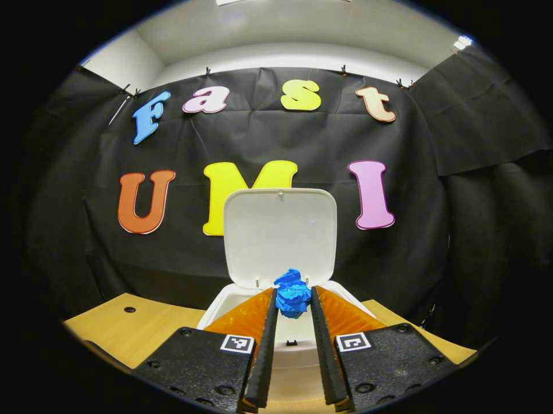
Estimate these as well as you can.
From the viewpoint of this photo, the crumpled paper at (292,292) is 0.123 metres away.
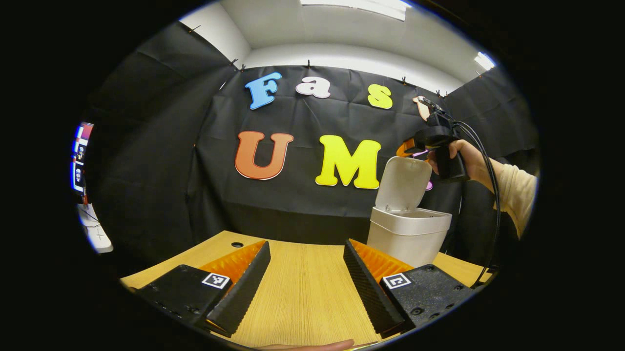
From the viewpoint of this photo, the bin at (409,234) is 0.256 metres away.
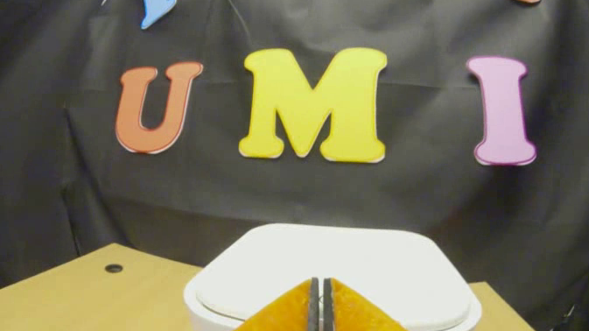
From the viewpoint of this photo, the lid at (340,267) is 0.206 metres away.
